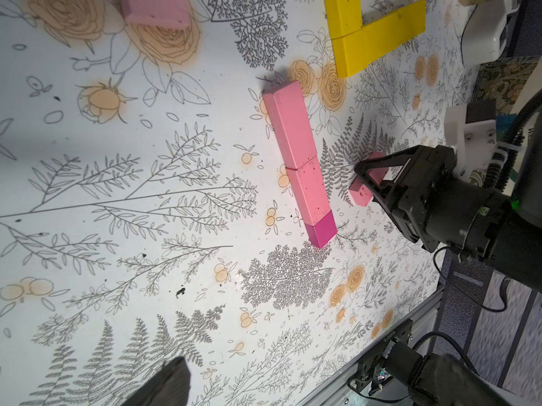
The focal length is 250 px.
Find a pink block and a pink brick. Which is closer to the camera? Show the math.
Pink block: pixel (282, 99), depth ≈ 19.2 cm
Pink brick: pixel (322, 233), depth ≈ 26.7 cm
Comparison: 19.2 < 26.7
Answer: pink block
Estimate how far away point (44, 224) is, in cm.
13.2
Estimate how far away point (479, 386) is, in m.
0.075
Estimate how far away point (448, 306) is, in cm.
73.2
